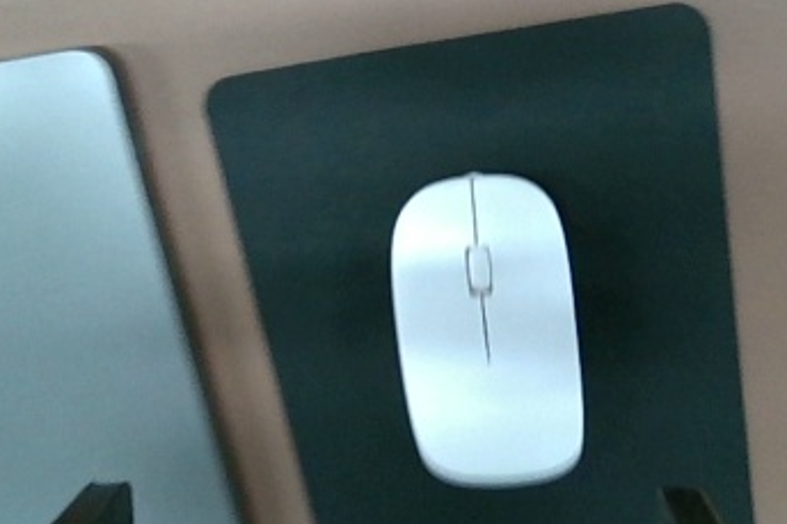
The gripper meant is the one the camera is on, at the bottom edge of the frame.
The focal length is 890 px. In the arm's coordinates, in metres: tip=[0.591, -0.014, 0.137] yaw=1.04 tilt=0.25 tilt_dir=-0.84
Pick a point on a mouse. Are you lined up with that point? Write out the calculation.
Mouse: at (479, 243)
Where the gripper would land: (450, 240)
Offset right in the picture ≈ 0.009 m
Offset up in the picture ≈ -0.002 m
Picture right, in the arm's axes = (cos(yaw), sin(yaw)) = (cos(1.04), sin(1.04)) = (0.506, 0.862)
Picture up, in the arm's axes = (-sin(yaw), cos(yaw)) = (-0.862, 0.506)
Move = offset right × picture right + offset up × picture up = 0.009 × (0.506, 0.862) + (-0.002) × (-0.862, 0.506) = (0.006, 0.007) m
New position = tip + move = (0.591, -0.014) + (0.006, 0.007) = (0.597, -0.007) m
Length of the move = √(0.006² + 0.007²) = 0.009 m
Lined up (within 0.02 m)? 0.009 < 0.02, so yes
